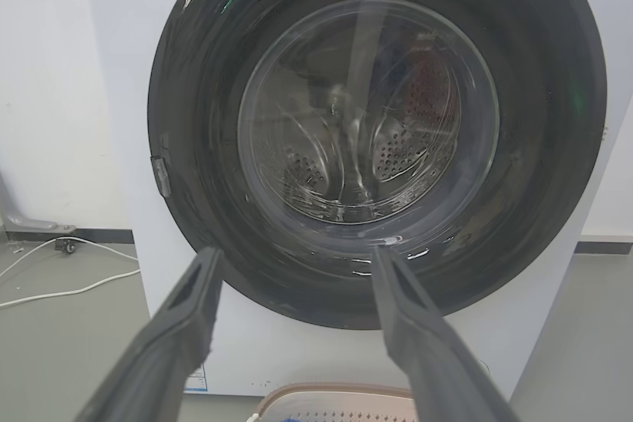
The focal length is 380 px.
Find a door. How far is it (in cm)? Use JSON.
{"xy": [552, 123], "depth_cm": 39.1}
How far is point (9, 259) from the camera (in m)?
1.127
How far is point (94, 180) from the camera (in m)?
1.116
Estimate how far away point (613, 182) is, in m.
1.060
